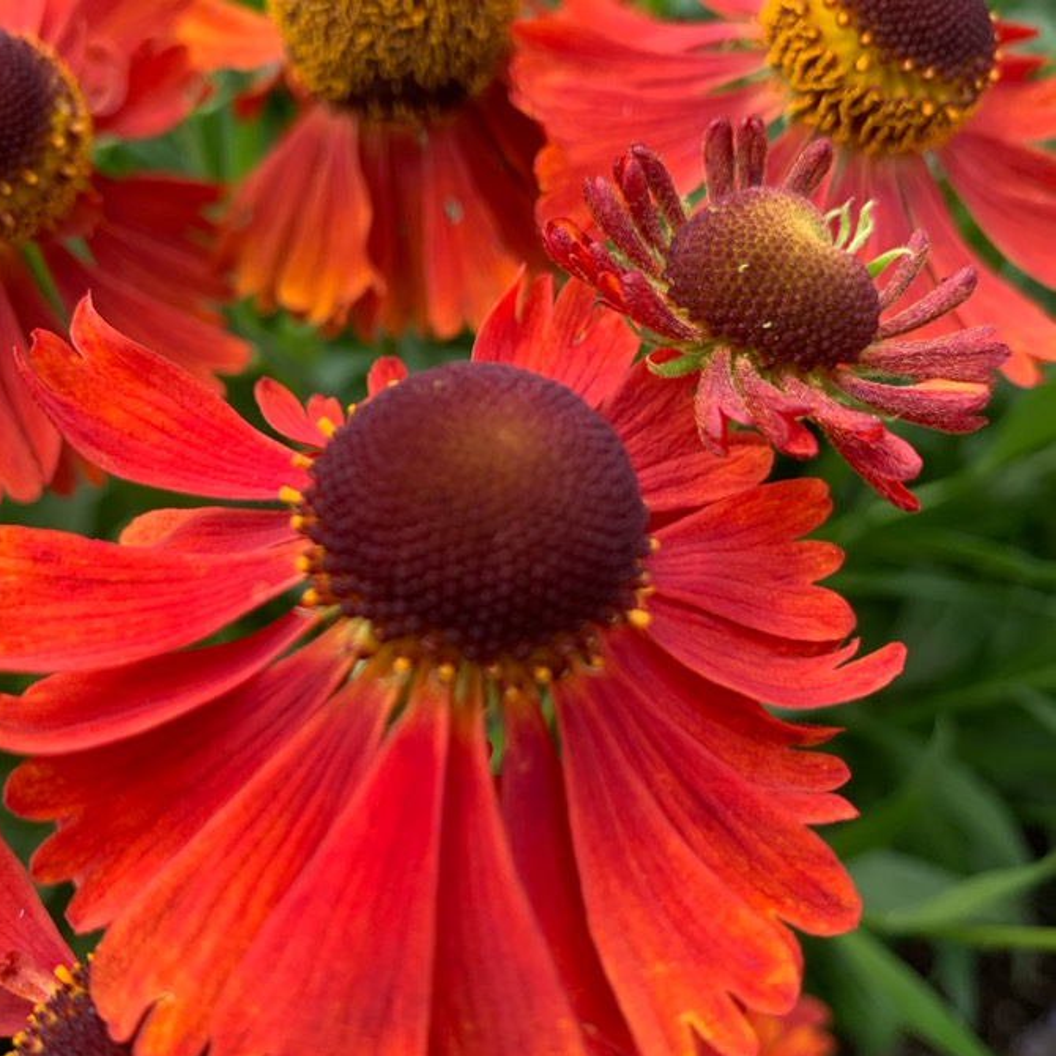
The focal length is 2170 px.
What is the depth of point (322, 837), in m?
0.12
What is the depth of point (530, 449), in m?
0.12
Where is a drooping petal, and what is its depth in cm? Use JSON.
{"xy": [497, 984], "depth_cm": 11.2}
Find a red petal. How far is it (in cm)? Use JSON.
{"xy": [352, 952], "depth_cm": 11.1}
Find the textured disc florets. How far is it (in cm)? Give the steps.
Location: (476, 517)
Edge pixels: (306, 501), (643, 530)
Span in pixels = sqrt((643 - 306)^2 + (530 - 501)^2) = 338 px
Actual span: about 1.9 cm
Distance = focal length * actual span / span in pixels = 2170 * 1.9 / 338 = 12.2 cm
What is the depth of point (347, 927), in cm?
11.2
